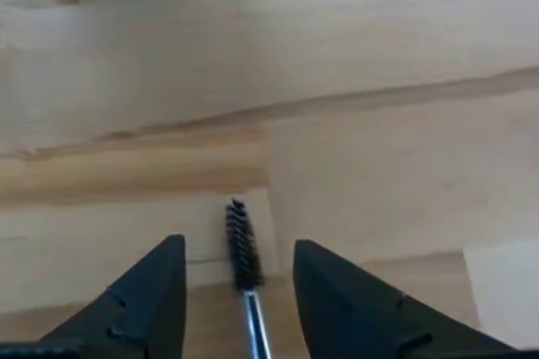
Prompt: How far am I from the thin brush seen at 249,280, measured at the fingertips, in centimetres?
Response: 0.6 cm.

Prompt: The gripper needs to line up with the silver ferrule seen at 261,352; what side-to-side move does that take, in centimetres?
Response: Right by 0.4 cm.

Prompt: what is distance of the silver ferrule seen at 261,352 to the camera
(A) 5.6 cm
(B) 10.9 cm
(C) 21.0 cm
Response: (B) 10.9 cm

